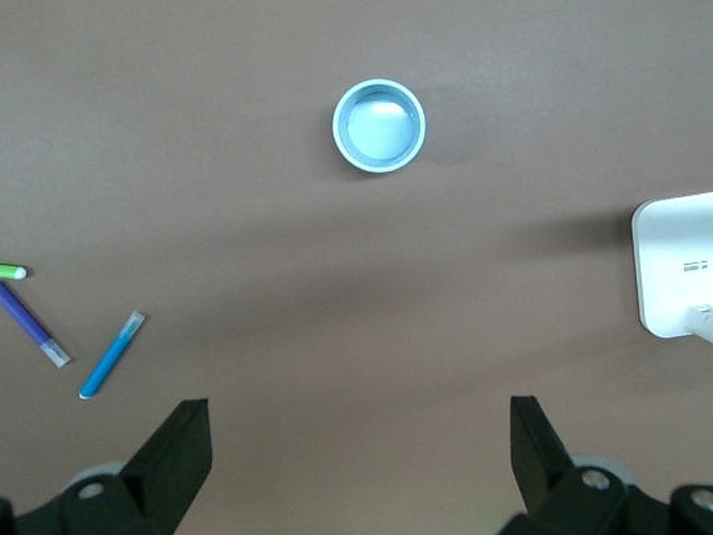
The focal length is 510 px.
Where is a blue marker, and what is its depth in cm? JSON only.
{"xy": [111, 356], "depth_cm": 62.6}
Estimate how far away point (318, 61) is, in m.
0.58
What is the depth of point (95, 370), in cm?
62.8
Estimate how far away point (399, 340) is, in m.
0.63
